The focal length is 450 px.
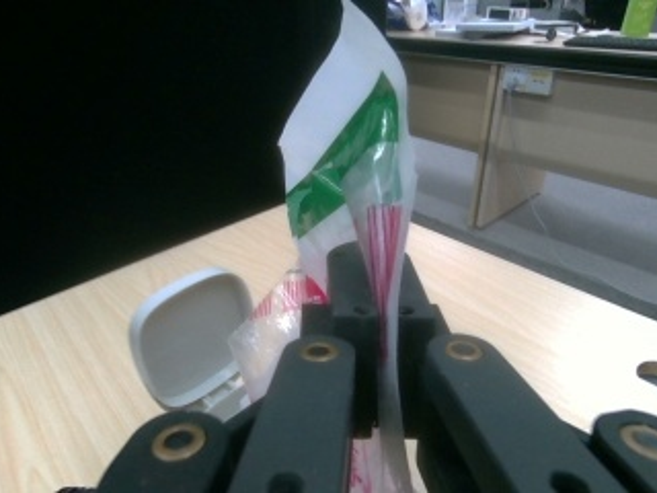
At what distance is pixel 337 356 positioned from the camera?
7.0cm

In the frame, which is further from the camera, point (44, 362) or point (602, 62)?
point (602, 62)

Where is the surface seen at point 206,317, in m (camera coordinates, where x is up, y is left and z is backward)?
(-0.041, 0.071, -0.260)

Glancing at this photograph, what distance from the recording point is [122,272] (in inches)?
22.77

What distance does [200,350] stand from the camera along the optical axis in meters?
0.267

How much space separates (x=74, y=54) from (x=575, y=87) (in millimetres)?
1424

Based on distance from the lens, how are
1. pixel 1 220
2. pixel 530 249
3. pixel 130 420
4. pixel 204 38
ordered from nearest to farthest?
pixel 130 420 → pixel 1 220 → pixel 204 38 → pixel 530 249

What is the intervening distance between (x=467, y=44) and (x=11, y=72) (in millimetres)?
1130

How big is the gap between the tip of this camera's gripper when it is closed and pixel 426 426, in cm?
4.6

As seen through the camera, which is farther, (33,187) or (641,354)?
(33,187)

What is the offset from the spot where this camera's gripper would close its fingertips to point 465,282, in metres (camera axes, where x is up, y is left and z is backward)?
(-0.037, -0.156, -0.424)

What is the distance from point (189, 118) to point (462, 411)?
0.925 metres

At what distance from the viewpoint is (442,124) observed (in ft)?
6.047

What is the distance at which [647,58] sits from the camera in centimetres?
92.3

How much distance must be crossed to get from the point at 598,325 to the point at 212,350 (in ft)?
1.319

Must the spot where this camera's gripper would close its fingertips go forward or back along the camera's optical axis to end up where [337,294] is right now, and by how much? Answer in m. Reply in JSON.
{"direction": "back", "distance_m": 0.025}

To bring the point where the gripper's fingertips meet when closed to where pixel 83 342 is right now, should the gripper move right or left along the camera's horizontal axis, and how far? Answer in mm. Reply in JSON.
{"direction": "left", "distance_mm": 267}

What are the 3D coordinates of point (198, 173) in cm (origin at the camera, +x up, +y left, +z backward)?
(15.4, 27.5, -93.9)

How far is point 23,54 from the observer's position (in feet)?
2.280

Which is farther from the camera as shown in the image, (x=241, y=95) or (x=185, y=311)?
(x=241, y=95)

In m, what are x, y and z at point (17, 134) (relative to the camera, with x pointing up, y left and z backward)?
(0.184, 0.510, -0.719)

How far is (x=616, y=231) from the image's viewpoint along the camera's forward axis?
1.844 m

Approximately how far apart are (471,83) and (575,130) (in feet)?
1.345

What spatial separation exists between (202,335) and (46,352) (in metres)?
0.294

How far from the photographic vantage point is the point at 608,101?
1393 mm

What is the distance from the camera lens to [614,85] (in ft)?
4.477

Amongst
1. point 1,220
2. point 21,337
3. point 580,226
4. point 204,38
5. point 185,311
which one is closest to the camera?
point 185,311
